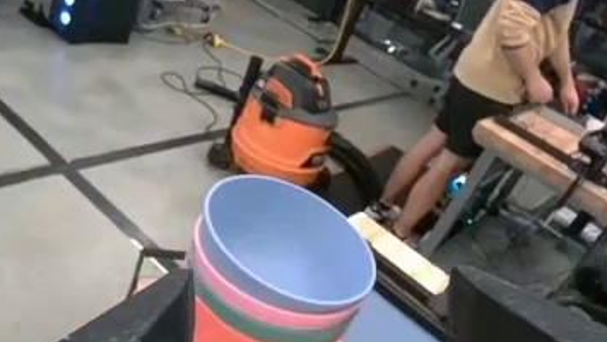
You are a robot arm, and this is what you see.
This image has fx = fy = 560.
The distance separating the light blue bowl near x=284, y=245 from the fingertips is 372 mm.
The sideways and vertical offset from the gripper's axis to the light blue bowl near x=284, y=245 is 1 mm to the left and 149 mm down.
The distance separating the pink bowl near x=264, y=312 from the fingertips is 283 mm.
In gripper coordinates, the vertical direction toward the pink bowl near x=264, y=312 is down.
